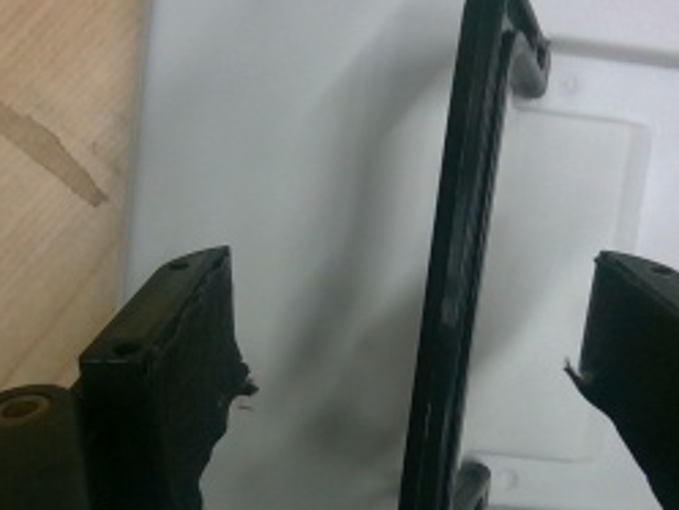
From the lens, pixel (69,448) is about 6.3 cm away.
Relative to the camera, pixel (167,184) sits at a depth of 14.0 cm.
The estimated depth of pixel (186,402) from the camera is 8.1 cm.
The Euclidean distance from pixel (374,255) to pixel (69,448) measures 8.8 cm.
